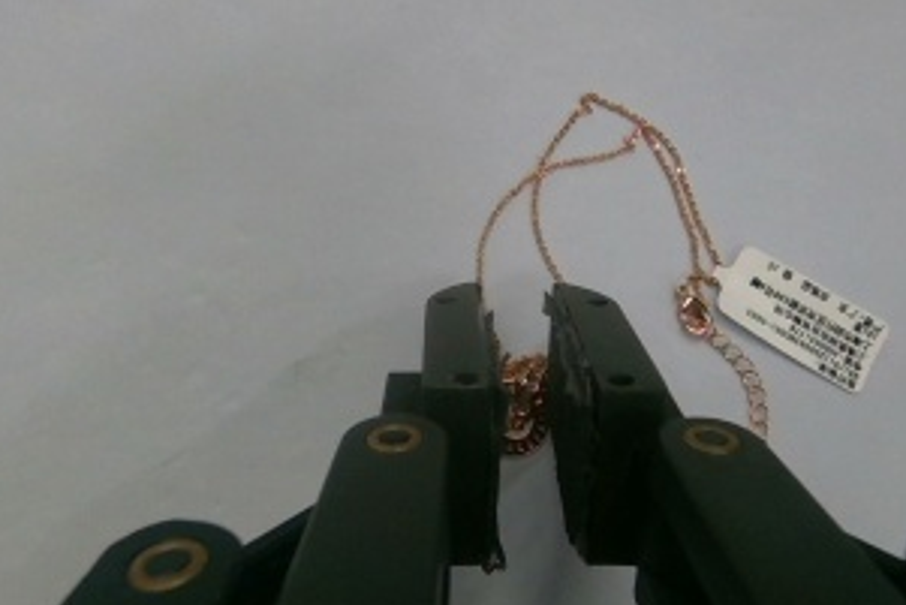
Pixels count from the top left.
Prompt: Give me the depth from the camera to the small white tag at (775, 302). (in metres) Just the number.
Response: 0.118

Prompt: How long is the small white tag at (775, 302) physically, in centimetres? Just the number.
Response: 3.1

